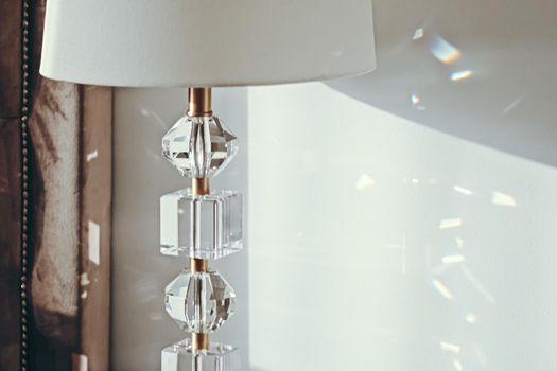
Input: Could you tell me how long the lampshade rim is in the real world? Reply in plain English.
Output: close to 0.32 meters
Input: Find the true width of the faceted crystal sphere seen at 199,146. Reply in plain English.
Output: Approximately 0.08 meters.
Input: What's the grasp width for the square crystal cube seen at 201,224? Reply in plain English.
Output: Best guess: 0.07 meters.
